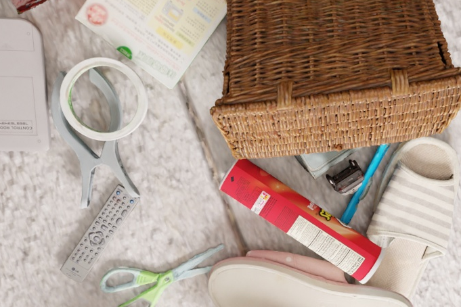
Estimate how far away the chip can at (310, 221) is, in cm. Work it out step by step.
Opposite edges: (228, 171), (376, 268)
Real size across the line of sight ~ 21.9 cm
Size in the image = sqrt((376 - 228)**2 + (268 - 171)**2) = 177 px
Focal length ~ 620 px
Distance = focal length * real size / size in the image = 620 * 21.9 / 177 = 76.7 cm
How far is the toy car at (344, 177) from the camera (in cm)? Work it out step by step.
Opposite edges: (332, 188), (362, 169)
Real size across the line of sight ~ 4.3 cm
Size in the image = sqrt((362 - 332)**2 + (188 - 169)**2) = 36 px
Distance = focal length * real size / size in the image = 620 * 4.3 / 36 = 74.1 cm
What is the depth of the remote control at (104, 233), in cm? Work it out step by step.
Opposite edges: (129, 192), (68, 277)
Real size across the line of sight ~ 13.1 cm
Size in the image = sqrt((129 - 68)**2 + (277 - 192)**2) = 105 px
Distance = focal length * real size / size in the image = 620 * 13.1 / 105 = 77.4 cm
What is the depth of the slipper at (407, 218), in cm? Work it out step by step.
Opposite edges: (437, 139), (393, 292)
Real size across the line of sight ~ 21.0 cm
Size in the image = sqrt((437 - 393)**2 + (292 - 139)**2) = 159 px
Distance = focal length * real size / size in the image = 620 * 21.0 / 159 = 81.9 cm
